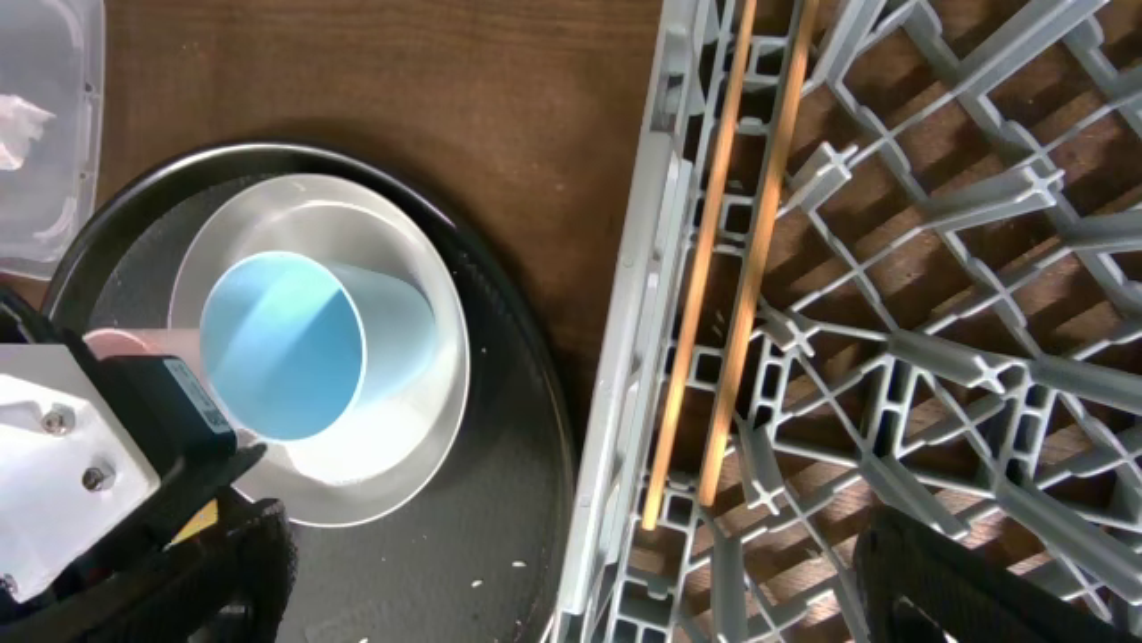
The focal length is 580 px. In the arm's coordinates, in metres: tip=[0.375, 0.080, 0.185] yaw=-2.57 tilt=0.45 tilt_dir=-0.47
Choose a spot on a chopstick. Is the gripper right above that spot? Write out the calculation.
Chopstick: pixel (794, 81)
Where the gripper would land: (649, 395)
Gap right in the image ≈ 0.054 m
Gap up in the image ≈ 0.127 m
Image right, in the arm's axes = (cos(yaw), sin(yaw)) = (cos(-2.57), sin(-2.57)) = (-0.841, -0.541)
Image up, in the arm's axes = (-sin(yaw), cos(yaw)) = (0.541, -0.841)
Move = gap right * image right + gap up * image up = 0.054 * (-0.841, -0.541) + 0.127 * (0.541, -0.841) = (0.023, -0.136) m
New position = tip + move = (0.375, 0.080) + (0.023, -0.136) = (0.398, -0.056) m
Length of the move = sqrt(0.023^2 + (-0.136)^2) = 0.138 m
Lined up (within 0.02 m)? 0.138 >= 0.02, so no
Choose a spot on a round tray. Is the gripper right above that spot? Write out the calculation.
Round tray: pixel (389, 572)
Where the gripper would land: (649, 395)
Gap right in the image ≈ -0.150 m
Gap up in the image ≈ -0.117 m
Image right, in the arm's axes = (cos(yaw), sin(yaw)) = (cos(-2.57), sin(-2.57)) = (-0.841, -0.541)
Image up, in the arm's axes = (-sin(yaw), cos(yaw)) = (0.541, -0.841)
Move = gap right * image right + gap up * image up = -0.150 * (-0.841, -0.541) + (-0.117) * (0.541, -0.841) = (0.063, 0.180) m
New position = tip + move = (0.375, 0.080) + (0.063, 0.180) = (0.438, 0.260) m
Length of the move = sqrt(0.063^2 + 0.180^2) = 0.191 m
Lined up (within 0.02 m)? 0.191 >= 0.02, so no
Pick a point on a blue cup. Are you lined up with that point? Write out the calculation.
Blue cup: pixel (318, 329)
Where the gripper would land: (649, 395)
Gap right in the image ≈ -0.160 m
Gap up in the image ≈ 0.022 m
Image right, in the arm's axes = (cos(yaw), sin(yaw)) = (cos(-2.57), sin(-2.57)) = (-0.841, -0.541)
Image up, in the arm's axes = (-sin(yaw), cos(yaw)) = (0.541, -0.841)
Move = gap right * image right + gap up * image up = -0.160 * (-0.841, -0.541) + 0.022 * (0.541, -0.841) = (0.146, 0.068) m
New position = tip + move = (0.375, 0.080) + (0.146, 0.068) = (0.521, 0.148) m
Length of the move = sqrt(0.146^2 + 0.068^2) = 0.161 m
Lined up (within 0.02 m)? 0.161 >= 0.02, so no
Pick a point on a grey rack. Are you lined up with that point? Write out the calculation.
Grey rack: pixel (1103, 563)
Where the gripper would land: (649, 395)
Gap right in the image ≈ 0.140 m
Gap up in the image ≈ -0.043 m
Image right, in the arm's axes = (cos(yaw), sin(yaw)) = (cos(-2.57), sin(-2.57)) = (-0.841, -0.541)
Image up, in the arm's axes = (-sin(yaw), cos(yaw)) = (0.541, -0.841)
Move = gap right * image right + gap up * image up = 0.140 * (-0.841, -0.541) + (-0.043) * (0.541, -0.841) = (-0.141, -0.040) m
New position = tip + move = (0.375, 0.080) + (-0.141, -0.040) = (0.234, 0.040) m
Length of the move = sqrt((-0.141)^2 + (-0.040)^2) = 0.147 m
Lined up (within 0.02 m)? 0.147 >= 0.02, so no
